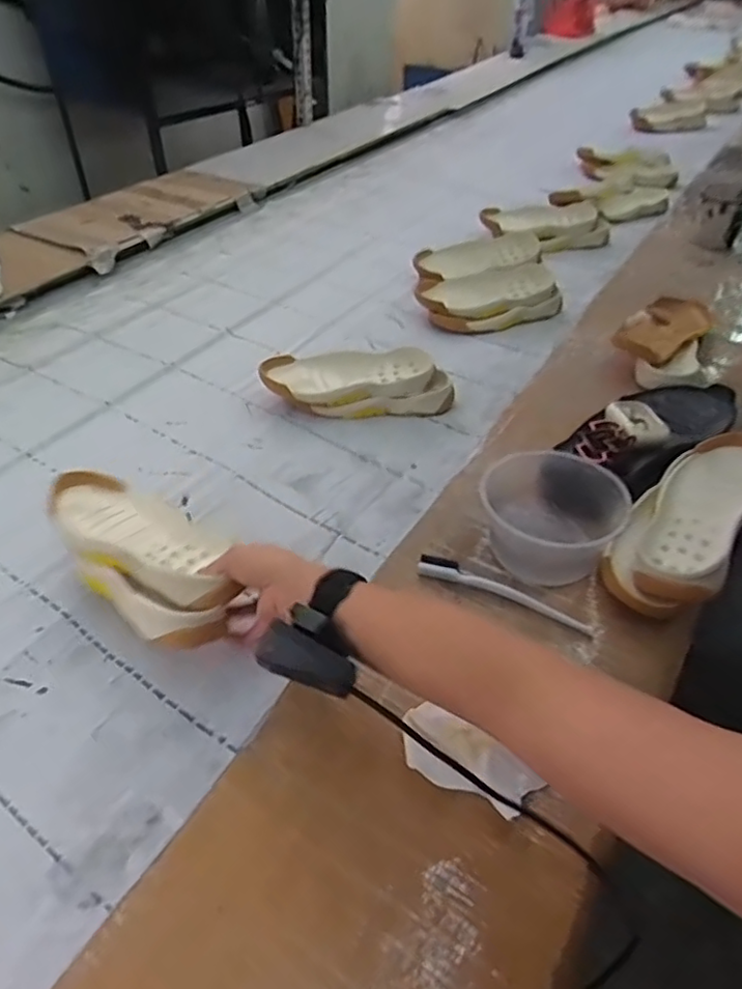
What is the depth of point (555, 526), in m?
0.600
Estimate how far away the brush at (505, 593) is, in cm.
62.4
